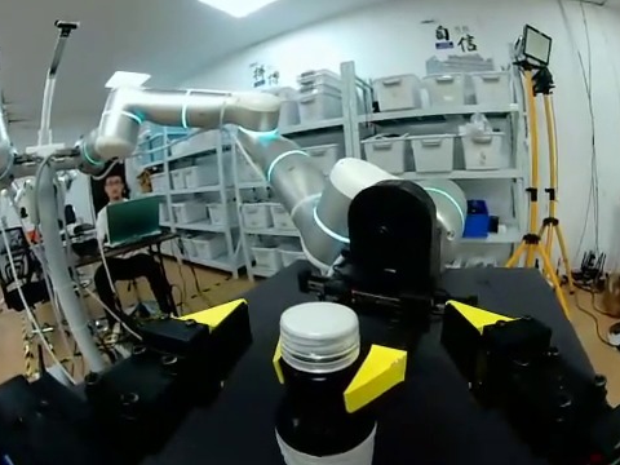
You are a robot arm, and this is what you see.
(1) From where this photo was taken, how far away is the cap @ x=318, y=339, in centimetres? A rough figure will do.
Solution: 12 centimetres
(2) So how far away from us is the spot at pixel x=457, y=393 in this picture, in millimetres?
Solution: 254 millimetres
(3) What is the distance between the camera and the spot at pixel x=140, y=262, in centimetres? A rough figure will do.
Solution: 181 centimetres
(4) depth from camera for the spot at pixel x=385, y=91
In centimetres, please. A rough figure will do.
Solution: 155 centimetres
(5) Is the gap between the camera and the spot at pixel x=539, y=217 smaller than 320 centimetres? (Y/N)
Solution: Y
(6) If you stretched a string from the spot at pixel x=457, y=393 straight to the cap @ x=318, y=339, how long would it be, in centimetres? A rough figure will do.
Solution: 27 centimetres
